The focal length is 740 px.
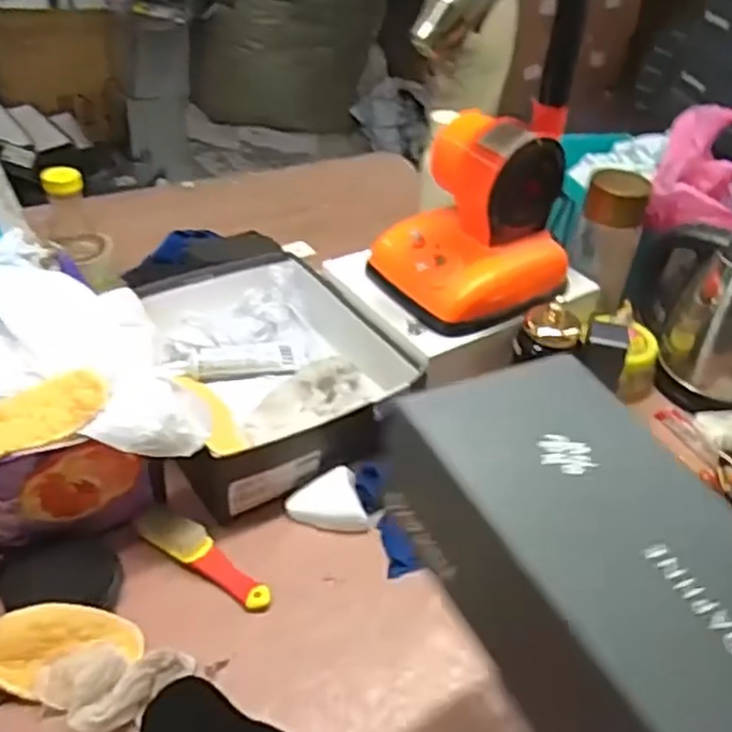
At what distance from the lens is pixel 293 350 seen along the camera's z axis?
38.46 inches

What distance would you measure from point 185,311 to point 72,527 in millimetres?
342

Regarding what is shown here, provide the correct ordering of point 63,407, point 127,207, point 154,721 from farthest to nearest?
point 127,207
point 63,407
point 154,721

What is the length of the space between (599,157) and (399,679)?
92.0 centimetres

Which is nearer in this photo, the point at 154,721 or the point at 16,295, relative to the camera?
the point at 154,721

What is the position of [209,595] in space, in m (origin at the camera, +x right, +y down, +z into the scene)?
(-0.141, 0.209, 0.709)

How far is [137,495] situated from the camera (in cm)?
73.3

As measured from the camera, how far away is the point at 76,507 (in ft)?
2.330

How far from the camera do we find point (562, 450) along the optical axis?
1.562 ft

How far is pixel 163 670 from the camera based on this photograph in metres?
0.634

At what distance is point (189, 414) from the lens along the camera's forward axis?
2.301ft

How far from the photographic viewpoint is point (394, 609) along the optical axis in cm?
71.6

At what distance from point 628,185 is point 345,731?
0.704 m

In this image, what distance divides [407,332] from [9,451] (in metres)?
0.415

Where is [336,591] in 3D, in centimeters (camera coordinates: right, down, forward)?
(-2.7, 21.6, 73.0)

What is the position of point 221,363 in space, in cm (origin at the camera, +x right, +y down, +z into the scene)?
(-17.6, -0.5, 94.1)

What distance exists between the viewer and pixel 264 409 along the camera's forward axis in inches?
34.21

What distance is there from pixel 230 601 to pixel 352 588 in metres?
0.114

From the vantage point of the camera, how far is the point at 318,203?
4.266 ft

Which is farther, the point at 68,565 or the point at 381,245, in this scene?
the point at 381,245

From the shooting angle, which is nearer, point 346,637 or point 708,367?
point 346,637

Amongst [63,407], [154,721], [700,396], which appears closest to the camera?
[154,721]

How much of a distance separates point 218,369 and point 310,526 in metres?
0.260
